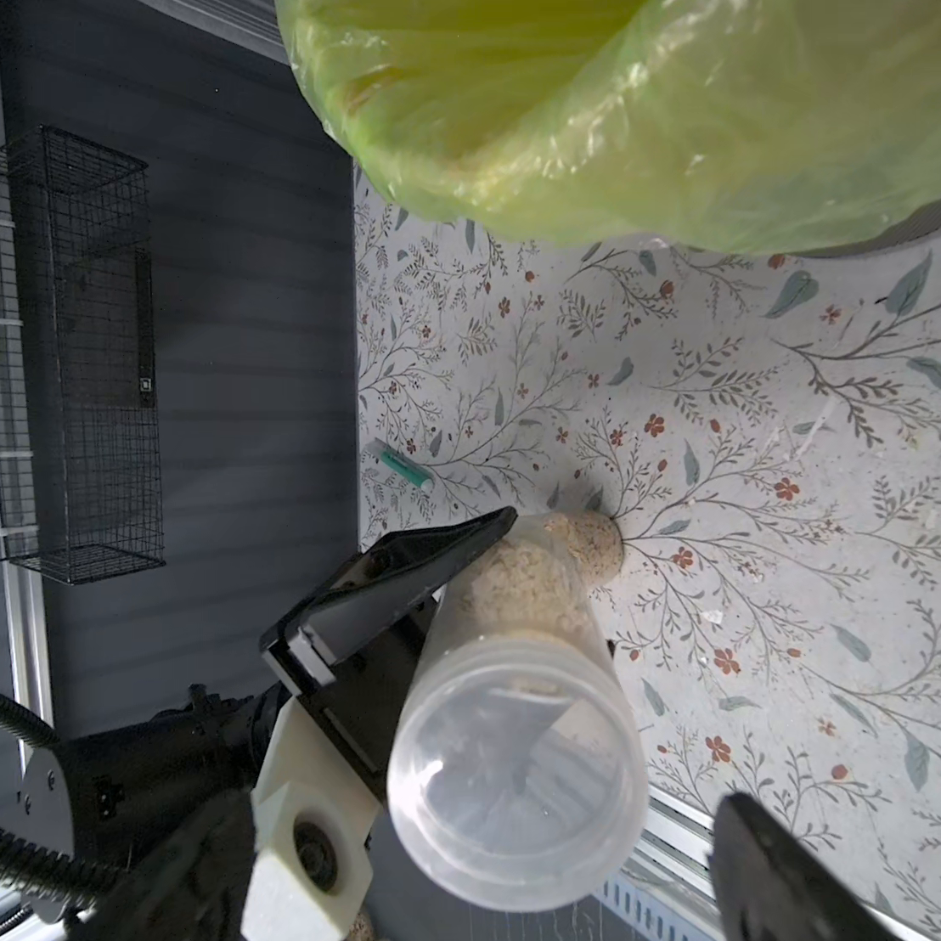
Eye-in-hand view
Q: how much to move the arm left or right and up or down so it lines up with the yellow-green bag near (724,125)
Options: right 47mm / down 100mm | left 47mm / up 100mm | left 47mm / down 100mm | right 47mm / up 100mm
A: right 47mm / up 100mm
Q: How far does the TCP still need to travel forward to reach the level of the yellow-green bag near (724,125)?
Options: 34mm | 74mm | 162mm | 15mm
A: 74mm
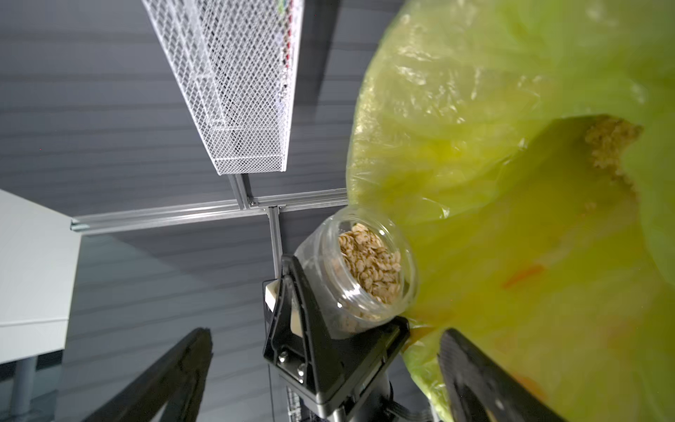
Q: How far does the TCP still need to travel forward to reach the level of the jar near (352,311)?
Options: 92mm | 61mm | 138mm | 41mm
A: 41mm
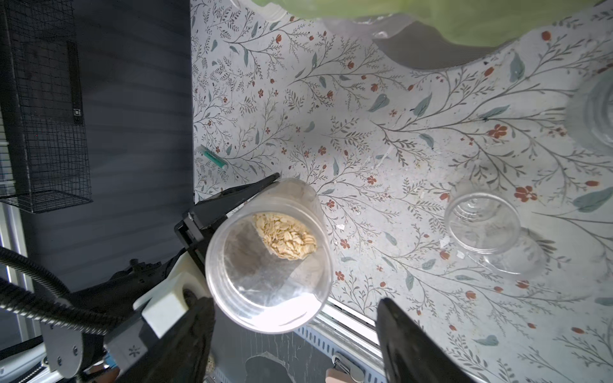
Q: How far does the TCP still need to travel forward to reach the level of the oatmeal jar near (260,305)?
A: 15mm
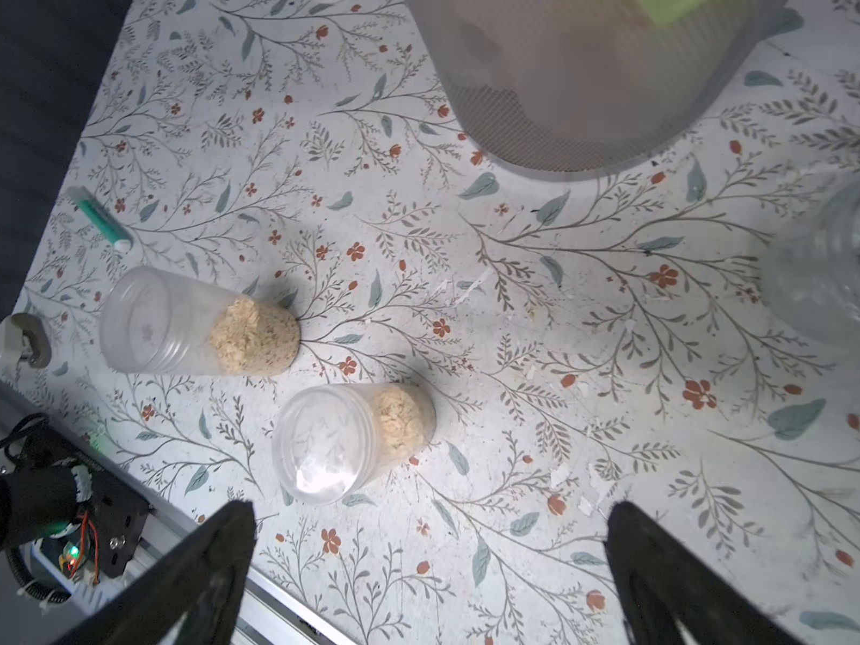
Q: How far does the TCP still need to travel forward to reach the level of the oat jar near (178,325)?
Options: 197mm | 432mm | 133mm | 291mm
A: 133mm
